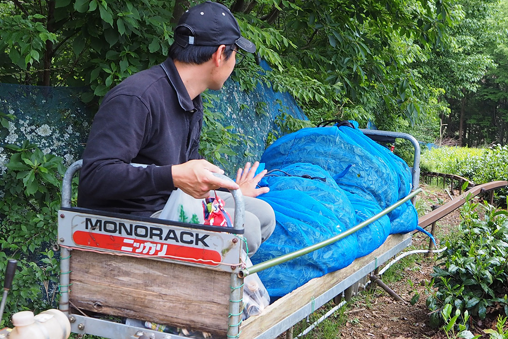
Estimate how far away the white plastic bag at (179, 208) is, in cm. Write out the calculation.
Opposite edges: (155, 214), (204, 222)
Real size ~ 21.9 cm
Size in the image = sqrt((204 - 155)**2 + (222 - 214)**2) = 50 px
Focal length ~ 690 px
Distance from the camera = focal length * real size / size in the image = 690 * 21.9 / 50 = 302.2 cm
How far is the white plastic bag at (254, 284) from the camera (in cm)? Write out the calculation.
Opposite edges: (244, 254), (247, 318)
Real size ~ 30.2 cm
Size in the image = sqrt((247 - 244)**2 + (318 - 254)**2) = 64 px
Distance from the camera = focal length * real size / size in the image = 690 * 30.2 / 64 = 325.6 cm
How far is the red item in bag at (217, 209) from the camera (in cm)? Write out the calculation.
Opposite edges: (216, 192), (216, 226)
Real size ~ 15.5 cm
Size in the image = 226 - 192 = 34 px
Distance from the camera = focal length * real size / size in the image = 690 * 15.5 / 34 = 314.6 cm
